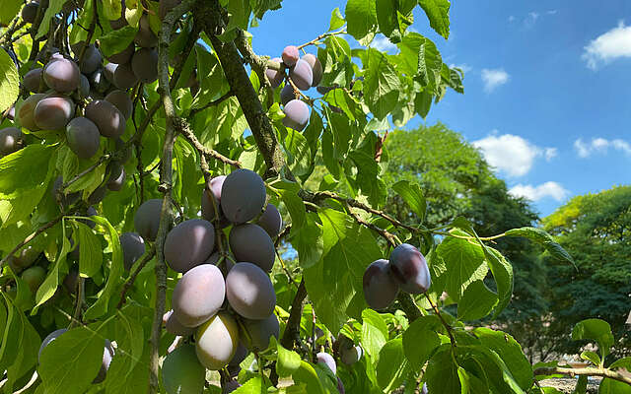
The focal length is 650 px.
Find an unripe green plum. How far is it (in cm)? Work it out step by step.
Position in the image: (217, 341)
Opposite edges: (208, 368), (226, 313)
Apparent size = √((226 - 208)² + (368 - 313)²) = 58 px
Physical size ≈ 3.6 cm
Depth = focal length × physical size / apparent size = 650 × 3.6 / 58 = 40.3 cm
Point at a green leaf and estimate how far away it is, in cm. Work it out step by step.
Position in the image: (340, 269)
Opposite edges: (331, 331), (348, 216)
Apparent size = √((348 - 331)² + (331 - 216)²) = 116 px
Physical size ≈ 9.8 cm
Depth = focal length × physical size / apparent size = 650 × 9.8 / 116 = 54.9 cm
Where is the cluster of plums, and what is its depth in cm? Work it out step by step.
Position in the image: (302, 81)
Opposite edges: (294, 128), (296, 47)
Apparent size = √((296 - 294)² + (128 - 47)²) = 81 px
Physical size ≈ 11.0 cm
Depth = focal length × physical size / apparent size = 650 × 11.0 / 81 = 88.3 cm
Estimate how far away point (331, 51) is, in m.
0.95
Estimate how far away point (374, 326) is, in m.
0.76
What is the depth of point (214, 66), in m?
0.70
